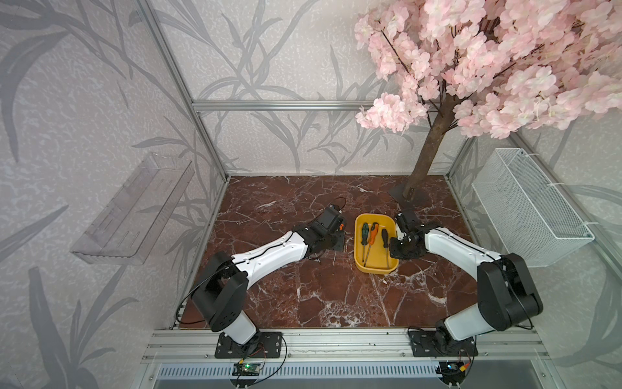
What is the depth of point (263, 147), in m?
1.144
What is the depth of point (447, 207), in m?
1.104
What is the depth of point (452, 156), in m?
1.186
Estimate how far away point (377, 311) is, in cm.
81.8
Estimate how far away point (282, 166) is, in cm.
123.8
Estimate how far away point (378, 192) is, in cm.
116.1
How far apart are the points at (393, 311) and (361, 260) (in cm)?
20.6
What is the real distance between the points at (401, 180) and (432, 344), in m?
0.716
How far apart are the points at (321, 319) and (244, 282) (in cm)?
46.8
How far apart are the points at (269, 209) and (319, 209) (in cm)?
22.7
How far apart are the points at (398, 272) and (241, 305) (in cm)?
62.5
